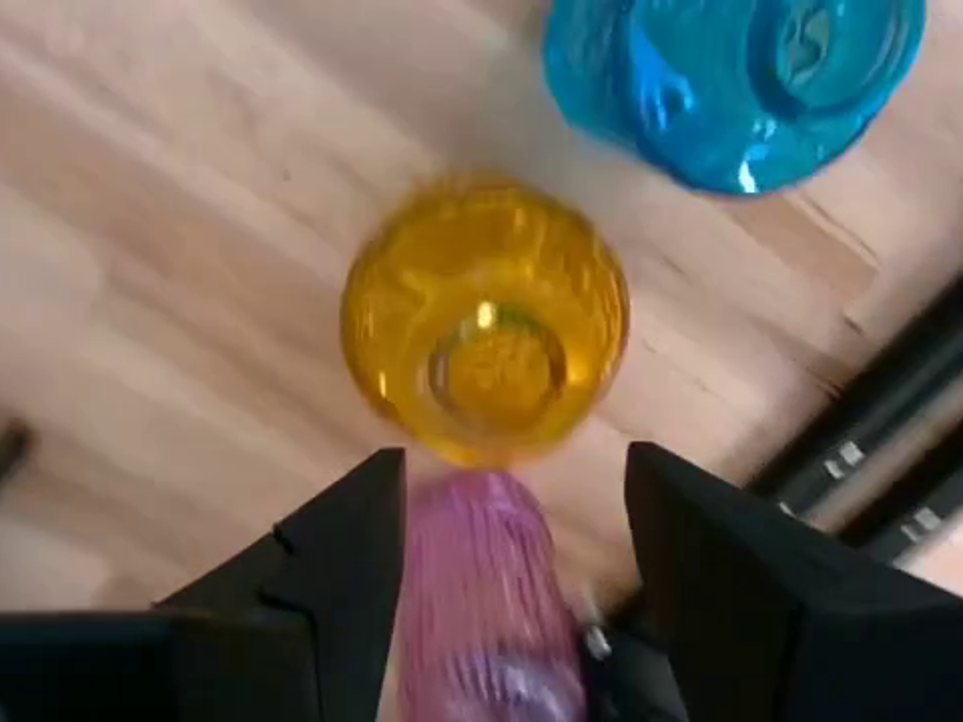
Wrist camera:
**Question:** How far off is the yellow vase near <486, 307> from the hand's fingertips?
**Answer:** about 4.2 centimetres

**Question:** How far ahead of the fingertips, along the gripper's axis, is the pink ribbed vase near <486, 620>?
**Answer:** about 7.1 centimetres

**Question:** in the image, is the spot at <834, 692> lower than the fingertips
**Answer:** yes

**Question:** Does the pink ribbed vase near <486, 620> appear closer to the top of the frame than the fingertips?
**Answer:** no

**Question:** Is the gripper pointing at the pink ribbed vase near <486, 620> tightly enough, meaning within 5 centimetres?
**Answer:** no

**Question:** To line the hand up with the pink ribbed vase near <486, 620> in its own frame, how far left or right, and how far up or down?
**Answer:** left: 0.1 centimetres, down: 9.6 centimetres

